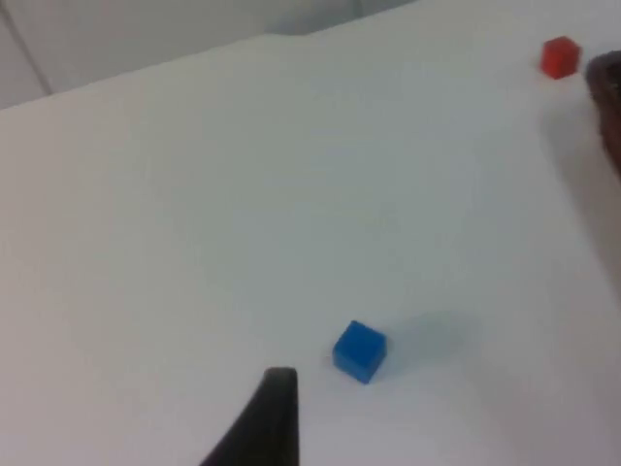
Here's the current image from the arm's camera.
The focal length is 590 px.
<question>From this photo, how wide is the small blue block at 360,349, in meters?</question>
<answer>Looks like 0.036 m.</answer>
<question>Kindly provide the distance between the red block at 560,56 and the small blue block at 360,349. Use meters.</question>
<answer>The distance is about 0.395 m.</answer>
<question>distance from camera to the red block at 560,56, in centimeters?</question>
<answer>That's 61.4 cm.</answer>
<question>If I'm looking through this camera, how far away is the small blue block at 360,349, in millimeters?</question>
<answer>That's 420 mm.</answer>
